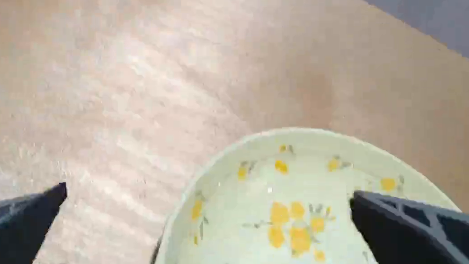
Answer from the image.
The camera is 7.4 in above the table.
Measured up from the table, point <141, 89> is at 0.0 in.
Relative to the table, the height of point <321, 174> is 0.8 in.
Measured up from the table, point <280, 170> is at 0.8 in.
